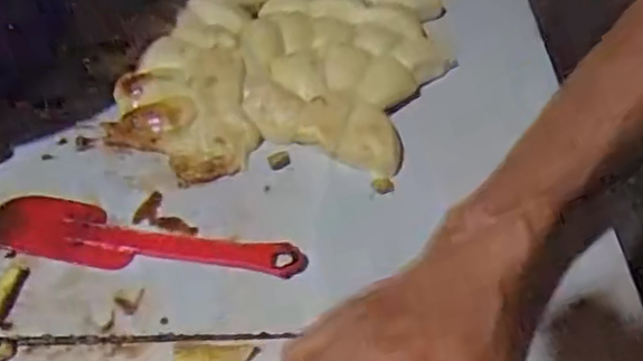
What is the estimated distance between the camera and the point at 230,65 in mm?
538

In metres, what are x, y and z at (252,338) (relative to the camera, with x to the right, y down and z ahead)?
(-0.041, 0.095, 0.402)

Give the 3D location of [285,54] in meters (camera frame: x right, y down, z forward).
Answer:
(-0.028, -0.100, 0.562)

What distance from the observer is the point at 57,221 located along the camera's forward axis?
0.45 meters

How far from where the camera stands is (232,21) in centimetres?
58.6

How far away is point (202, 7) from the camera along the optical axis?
1.948 ft

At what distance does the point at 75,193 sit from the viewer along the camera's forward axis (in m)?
0.47

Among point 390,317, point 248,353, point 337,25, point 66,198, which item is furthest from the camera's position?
point 337,25

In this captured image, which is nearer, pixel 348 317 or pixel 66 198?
pixel 348 317

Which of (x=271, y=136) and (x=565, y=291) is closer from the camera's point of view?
(x=565, y=291)

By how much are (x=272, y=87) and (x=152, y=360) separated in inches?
9.13

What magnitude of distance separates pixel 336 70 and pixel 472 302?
0.27 metres

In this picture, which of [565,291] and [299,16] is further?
[299,16]

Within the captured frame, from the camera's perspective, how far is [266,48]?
22.03 inches

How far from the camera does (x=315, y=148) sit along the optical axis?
1.640ft

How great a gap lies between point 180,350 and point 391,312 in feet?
0.46

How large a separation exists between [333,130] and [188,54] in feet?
0.45

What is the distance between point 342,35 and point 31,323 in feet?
1.07

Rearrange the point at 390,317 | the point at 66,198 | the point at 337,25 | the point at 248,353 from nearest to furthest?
the point at 390,317 → the point at 248,353 → the point at 66,198 → the point at 337,25

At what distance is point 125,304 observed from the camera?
0.41 metres

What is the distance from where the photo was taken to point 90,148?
20.05 inches

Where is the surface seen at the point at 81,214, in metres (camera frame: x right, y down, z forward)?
(-0.158, 0.023, 0.458)

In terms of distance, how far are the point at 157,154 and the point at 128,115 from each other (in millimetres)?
45
